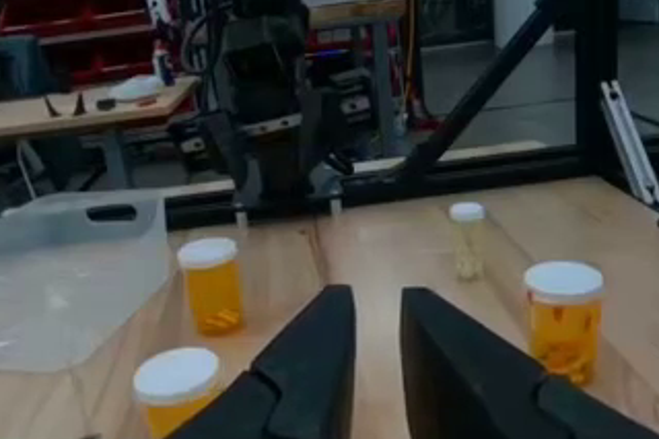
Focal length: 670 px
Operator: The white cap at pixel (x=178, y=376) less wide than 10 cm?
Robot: yes
